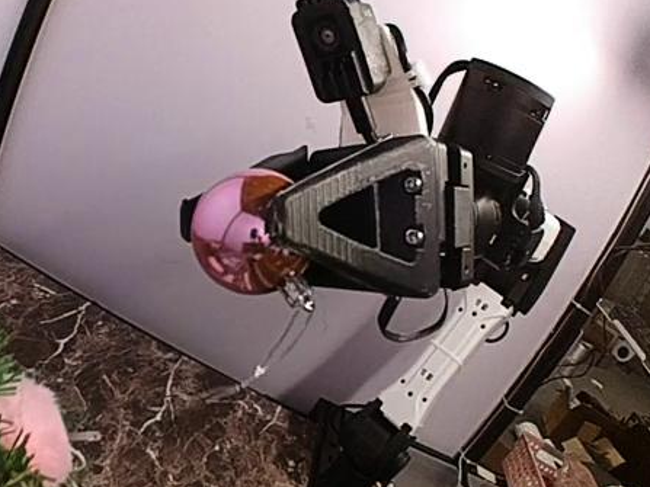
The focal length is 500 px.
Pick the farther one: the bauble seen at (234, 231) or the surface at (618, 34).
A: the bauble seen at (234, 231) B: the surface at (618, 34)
B: the surface at (618, 34)
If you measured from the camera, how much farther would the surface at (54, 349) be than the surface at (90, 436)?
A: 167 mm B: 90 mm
B: 90 mm
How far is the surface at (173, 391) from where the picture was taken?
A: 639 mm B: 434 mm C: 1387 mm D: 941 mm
A: 639 mm
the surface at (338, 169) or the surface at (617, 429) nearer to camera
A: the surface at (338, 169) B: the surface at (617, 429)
A: the surface at (338, 169)
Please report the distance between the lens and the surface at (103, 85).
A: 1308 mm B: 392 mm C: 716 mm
C: 716 mm
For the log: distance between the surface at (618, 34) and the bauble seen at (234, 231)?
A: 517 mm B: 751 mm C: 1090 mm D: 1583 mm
B: 751 mm
